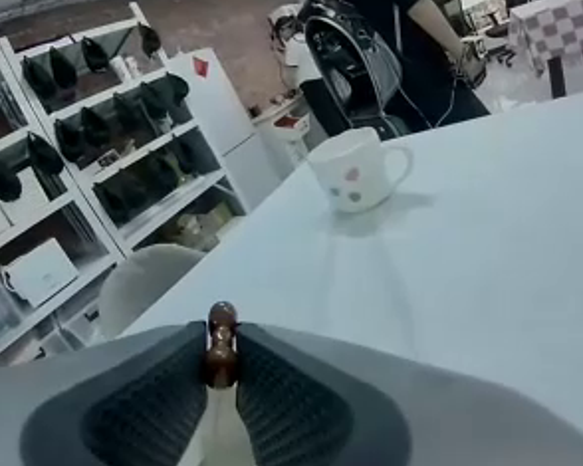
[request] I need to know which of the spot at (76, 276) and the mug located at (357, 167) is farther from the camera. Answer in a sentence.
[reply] That would be the spot at (76, 276).
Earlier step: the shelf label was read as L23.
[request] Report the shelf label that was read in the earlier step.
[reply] The shelf label was L23.
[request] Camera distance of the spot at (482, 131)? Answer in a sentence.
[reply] That's 44.0 cm.
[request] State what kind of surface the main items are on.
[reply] They are on a plain white tabletop.
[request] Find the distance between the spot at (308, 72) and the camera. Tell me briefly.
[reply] About 300.3 cm from the camera.
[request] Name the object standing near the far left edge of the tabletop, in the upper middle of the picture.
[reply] A white mug with coloured spots
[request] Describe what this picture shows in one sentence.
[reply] A gripper holds a small object with a glossy brown end in front of a white table with a white mug on it, while shelves and a person with a backpack are visible behind.
